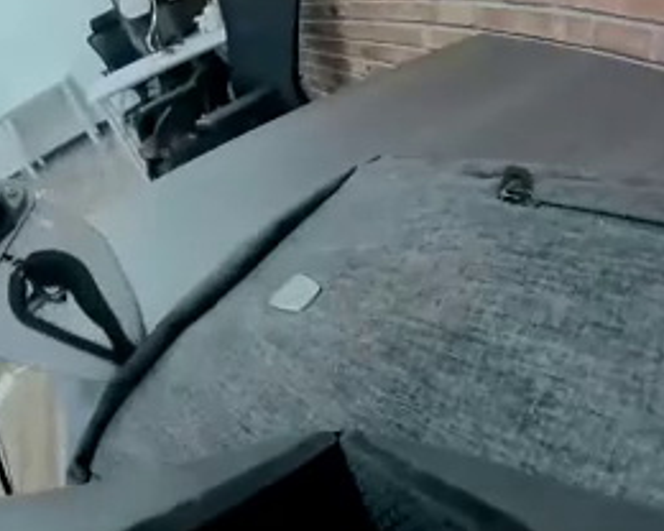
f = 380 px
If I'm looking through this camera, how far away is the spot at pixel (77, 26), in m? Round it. 3.00 metres
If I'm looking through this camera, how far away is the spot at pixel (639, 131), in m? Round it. 0.32 metres
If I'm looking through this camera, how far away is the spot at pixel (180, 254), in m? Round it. 0.37 metres
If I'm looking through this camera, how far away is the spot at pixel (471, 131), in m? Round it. 0.40 metres
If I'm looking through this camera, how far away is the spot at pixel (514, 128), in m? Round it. 0.38 metres
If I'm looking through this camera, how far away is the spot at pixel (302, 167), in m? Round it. 0.43 metres
